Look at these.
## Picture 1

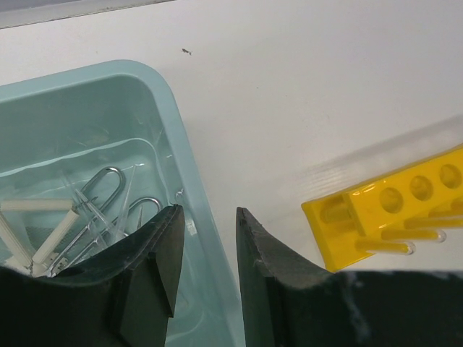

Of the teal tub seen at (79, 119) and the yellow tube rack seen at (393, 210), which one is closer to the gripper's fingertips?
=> the teal tub
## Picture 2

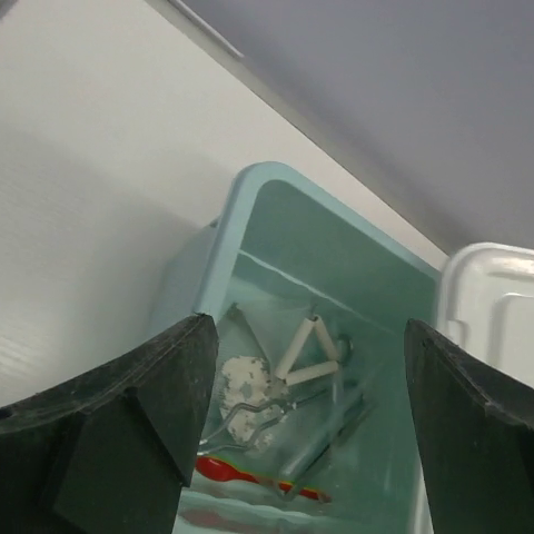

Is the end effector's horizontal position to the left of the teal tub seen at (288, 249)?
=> nope
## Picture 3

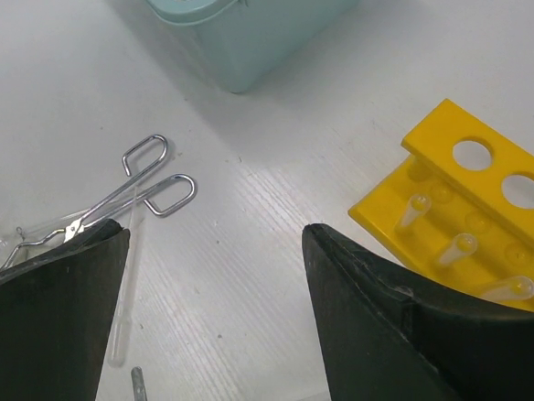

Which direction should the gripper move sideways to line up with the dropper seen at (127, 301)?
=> left
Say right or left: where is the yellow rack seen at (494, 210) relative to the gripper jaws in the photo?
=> right
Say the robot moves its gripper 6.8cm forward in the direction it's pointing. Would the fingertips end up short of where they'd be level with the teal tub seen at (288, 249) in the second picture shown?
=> yep
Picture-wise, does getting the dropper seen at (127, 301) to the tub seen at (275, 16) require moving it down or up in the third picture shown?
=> up
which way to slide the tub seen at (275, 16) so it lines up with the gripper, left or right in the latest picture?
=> left
